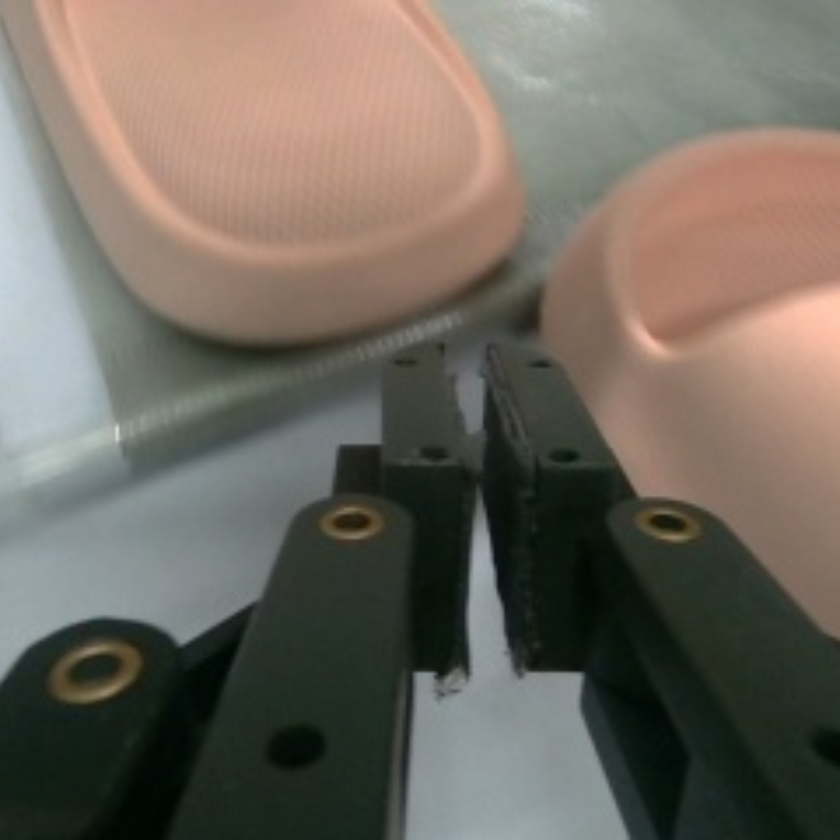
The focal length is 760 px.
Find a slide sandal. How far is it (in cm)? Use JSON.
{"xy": [278, 141], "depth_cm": 14.1}
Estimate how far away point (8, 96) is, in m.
0.195
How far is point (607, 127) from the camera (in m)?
0.198
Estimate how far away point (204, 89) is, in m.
0.150
